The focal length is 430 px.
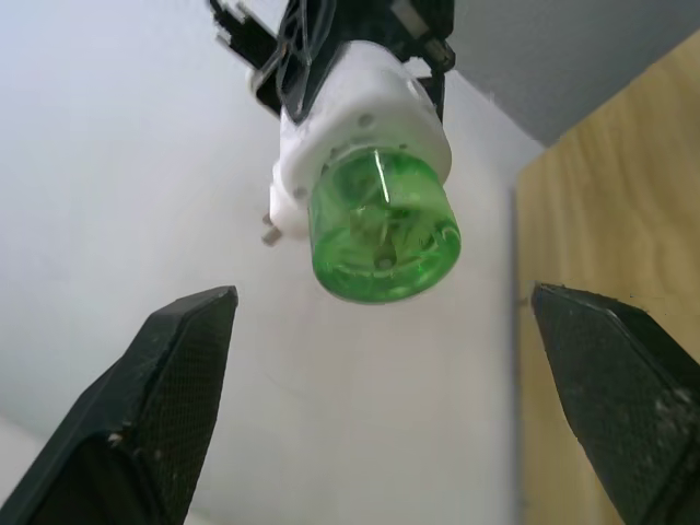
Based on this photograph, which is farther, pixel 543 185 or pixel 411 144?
pixel 543 185

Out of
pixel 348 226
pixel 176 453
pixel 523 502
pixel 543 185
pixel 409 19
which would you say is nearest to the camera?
pixel 176 453

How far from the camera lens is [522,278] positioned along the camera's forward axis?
1.348 feet

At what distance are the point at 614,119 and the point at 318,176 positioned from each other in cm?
41.6

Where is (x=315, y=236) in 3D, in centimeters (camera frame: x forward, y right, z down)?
(12.2, -1.0, -0.7)

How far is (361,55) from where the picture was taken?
139 millimetres

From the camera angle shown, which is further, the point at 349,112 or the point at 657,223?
the point at 657,223

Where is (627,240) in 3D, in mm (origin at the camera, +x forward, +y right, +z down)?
(328, 214, -16)

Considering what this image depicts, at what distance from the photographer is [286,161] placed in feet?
0.455

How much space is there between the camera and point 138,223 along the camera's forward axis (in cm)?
24.8

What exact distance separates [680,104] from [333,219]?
0.391m

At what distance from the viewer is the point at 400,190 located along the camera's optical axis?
0.384 ft

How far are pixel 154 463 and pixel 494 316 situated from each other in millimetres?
331

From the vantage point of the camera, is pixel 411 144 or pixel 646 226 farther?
pixel 646 226

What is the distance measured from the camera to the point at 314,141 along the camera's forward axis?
0.431ft

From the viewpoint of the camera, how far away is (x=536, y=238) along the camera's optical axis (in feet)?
1.416

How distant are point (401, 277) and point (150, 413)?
0.082 metres

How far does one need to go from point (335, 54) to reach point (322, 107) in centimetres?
2.5

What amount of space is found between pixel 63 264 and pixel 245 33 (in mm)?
148

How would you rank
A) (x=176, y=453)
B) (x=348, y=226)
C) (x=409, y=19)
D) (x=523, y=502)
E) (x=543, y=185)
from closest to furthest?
(x=176, y=453)
(x=348, y=226)
(x=409, y=19)
(x=523, y=502)
(x=543, y=185)

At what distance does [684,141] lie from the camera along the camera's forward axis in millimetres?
333

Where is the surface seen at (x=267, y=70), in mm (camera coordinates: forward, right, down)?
(223, -43, -99)

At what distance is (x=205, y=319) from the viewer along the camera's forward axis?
8.1 cm
